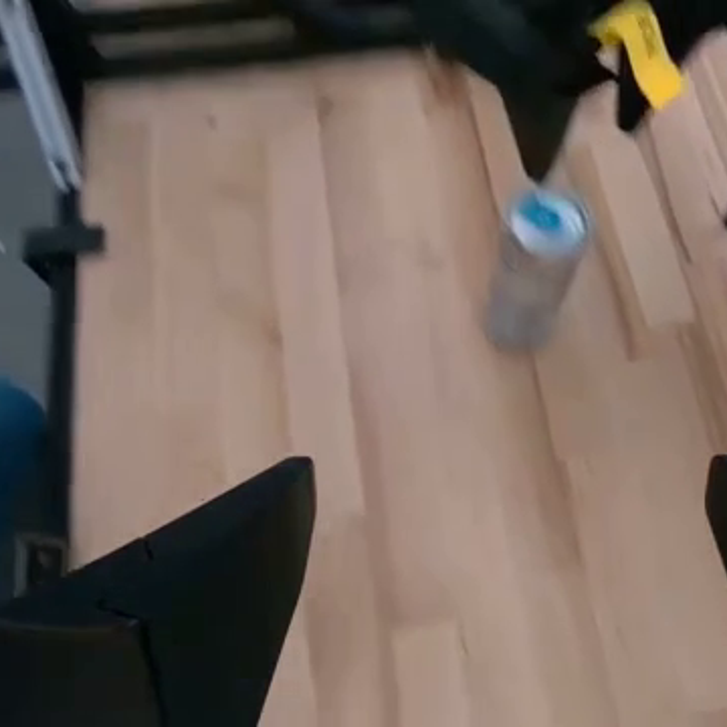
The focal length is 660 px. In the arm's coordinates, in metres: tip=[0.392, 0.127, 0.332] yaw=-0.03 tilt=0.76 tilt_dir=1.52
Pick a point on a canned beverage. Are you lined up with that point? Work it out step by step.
Canned beverage: at (546, 225)
Going straight down, the gripper lands at: (461, 601)
Offset right in the image ≈ 0.045 m
Offset up in the image ≈ 0.198 m
Image right, in the arm's axes = (cos(yaw), sin(yaw)) = (cos(-0.03), sin(-0.03)) = (1.000, -0.030)
Image up, in the arm's axes = (-sin(yaw), cos(yaw)) = (0.030, 1.000)
Move = offset right · image right + offset up · image up = 0.045 · (1.000, -0.030) + 0.198 · (0.030, 1.000) = (0.051, 0.197) m
Target = tip + move = (0.392, 0.127) + (0.051, 0.197) = (0.443, 0.324) m
Distance to move = √(0.051² + 0.197²) = 0.203 m
Lined up (within 0.02 m)? 0.203 ≥ 0.02, so no
